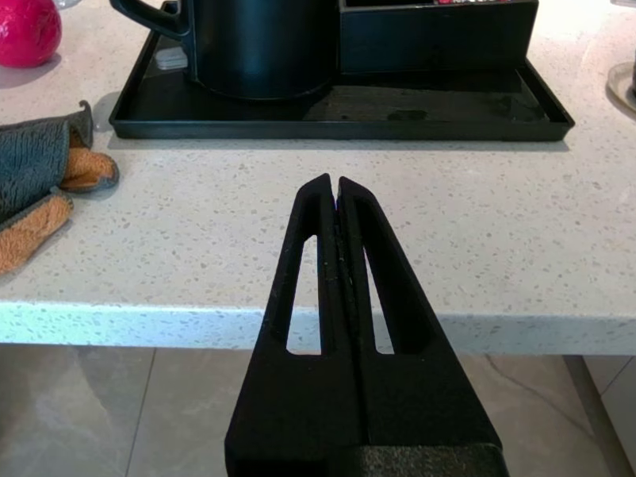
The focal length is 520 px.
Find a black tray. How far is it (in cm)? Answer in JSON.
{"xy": [488, 105], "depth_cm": 44.2}
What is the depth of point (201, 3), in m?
0.40
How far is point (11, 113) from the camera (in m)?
0.43
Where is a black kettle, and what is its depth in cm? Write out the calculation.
Position in the image: (255, 21)
Endpoints: (124, 14), (337, 14)
Span in pixels = 337 − 124 = 213 px
Real span ≈ 17.2 cm
Depth = focal length × real span / span in pixels = 520 × 17.2 / 213 = 42.0 cm
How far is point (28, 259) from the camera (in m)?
0.32
